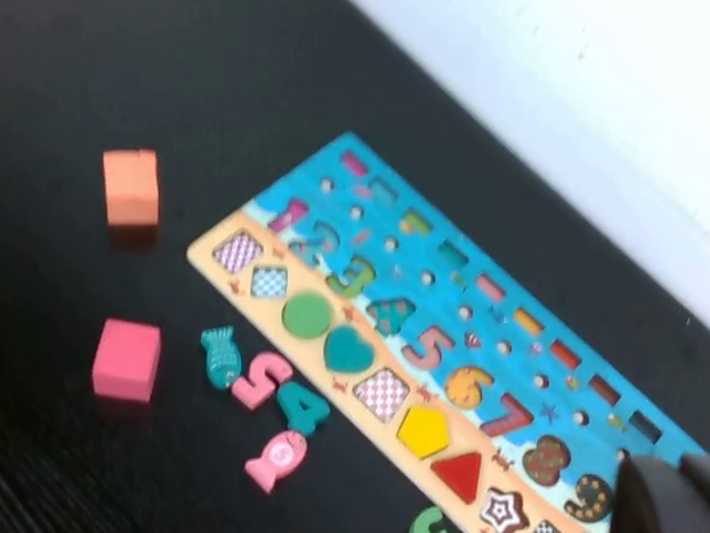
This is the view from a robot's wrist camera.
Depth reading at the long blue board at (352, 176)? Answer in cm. 64.0
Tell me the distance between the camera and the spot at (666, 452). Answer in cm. 59.1
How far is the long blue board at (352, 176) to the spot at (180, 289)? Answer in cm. 16.9
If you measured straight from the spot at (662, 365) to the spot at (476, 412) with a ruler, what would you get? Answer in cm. 16.6
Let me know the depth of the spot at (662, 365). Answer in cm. 62.9
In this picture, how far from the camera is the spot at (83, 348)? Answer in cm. 52.1
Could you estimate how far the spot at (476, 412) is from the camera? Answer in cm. 56.8
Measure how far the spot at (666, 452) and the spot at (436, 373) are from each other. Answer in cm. 18.0
